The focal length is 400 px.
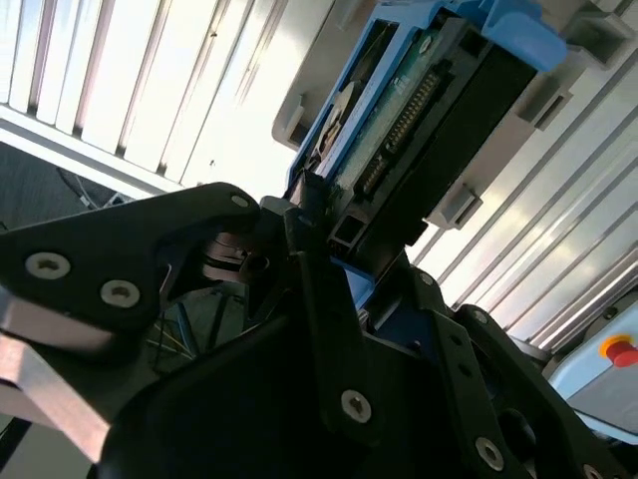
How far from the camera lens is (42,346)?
65 millimetres

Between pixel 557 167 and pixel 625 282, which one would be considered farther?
pixel 625 282

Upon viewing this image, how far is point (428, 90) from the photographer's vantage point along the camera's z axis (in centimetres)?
10.2

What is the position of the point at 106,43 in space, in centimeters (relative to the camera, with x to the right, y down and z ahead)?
(-17.4, -15.9, 32.2)

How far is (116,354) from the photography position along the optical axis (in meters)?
0.066

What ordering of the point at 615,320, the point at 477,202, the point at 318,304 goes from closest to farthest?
the point at 318,304 < the point at 477,202 < the point at 615,320

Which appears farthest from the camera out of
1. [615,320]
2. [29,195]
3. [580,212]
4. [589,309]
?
[29,195]

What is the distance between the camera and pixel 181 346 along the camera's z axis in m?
1.573

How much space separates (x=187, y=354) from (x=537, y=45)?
1.693 metres

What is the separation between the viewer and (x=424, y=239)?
42.2 centimetres

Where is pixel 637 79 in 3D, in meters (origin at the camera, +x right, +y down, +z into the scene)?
(0.278, -0.137, 0.339)

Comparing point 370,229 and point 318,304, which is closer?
point 318,304

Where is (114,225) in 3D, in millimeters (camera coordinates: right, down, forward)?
(-43, -2, 83)

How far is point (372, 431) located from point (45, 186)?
1528 millimetres

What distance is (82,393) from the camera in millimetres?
62

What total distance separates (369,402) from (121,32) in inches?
14.10

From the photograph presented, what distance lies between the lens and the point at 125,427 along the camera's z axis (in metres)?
0.057

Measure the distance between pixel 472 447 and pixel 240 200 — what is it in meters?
0.082

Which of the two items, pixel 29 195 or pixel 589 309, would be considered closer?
pixel 589 309

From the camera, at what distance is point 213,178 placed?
15.19 inches

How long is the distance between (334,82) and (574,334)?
0.428 metres

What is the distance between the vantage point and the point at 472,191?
0.379 m

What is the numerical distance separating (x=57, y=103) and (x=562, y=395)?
2.105 feet
